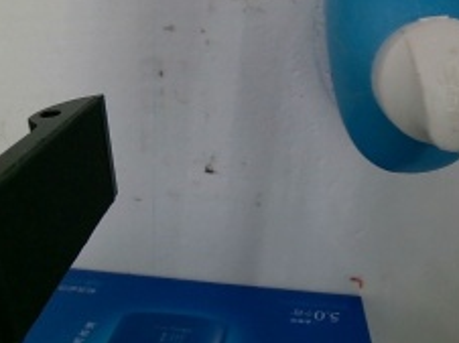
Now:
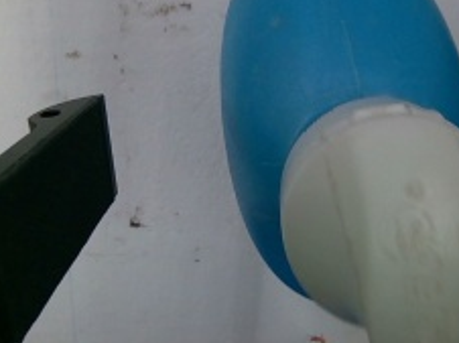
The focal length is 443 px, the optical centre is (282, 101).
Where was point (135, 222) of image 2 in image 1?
[209, 169]
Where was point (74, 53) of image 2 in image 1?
[169, 27]
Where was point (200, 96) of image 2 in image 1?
[268, 65]
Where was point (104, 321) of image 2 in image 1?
[179, 252]
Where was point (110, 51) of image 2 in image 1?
[199, 26]
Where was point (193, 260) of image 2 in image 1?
[255, 204]
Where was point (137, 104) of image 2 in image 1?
[217, 70]
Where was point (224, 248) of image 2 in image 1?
[281, 195]
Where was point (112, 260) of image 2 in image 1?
[189, 200]
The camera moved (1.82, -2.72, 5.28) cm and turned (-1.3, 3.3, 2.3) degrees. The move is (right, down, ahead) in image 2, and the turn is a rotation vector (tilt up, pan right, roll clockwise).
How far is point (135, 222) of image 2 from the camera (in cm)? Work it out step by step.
Match in image 1: (209, 169)
Lens distortion: small
Without the rotation = (209, 169) rotated by (1.3, -3.3, -2.3) degrees = (185, 163)
Disparity in y = 163 - 222 = -59 px
Pixels from centre = 163 - 101 = 62 px
Depth = (focal length × move down - pixels from centre × move ahead) / disparity = (443 × (-2.72) - 62 × 5.28) / (-59) = (-1204.96 - 327.36) / (-59) = -1532.32 / (-59) = 26.0 cm
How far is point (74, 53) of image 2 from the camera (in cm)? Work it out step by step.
Match in image 1: (169, 27)
Lens distortion: small
Without the rotation = (169, 27) rotated by (1.3, -3.3, -2.3) degrees = (138, 21)
Disparity in x = 138 - 74 = 64 px
Pixels from centre = 138 - 282 = -144 px
Depth = (focal length × move right - pixels from centre × move ahead) / disparity = (443 × 1.82 - (-144) × 5.28) / 64 = (806.26 - (-760.32)) / 64 = 1566.58 / 64 = 24.5 cm
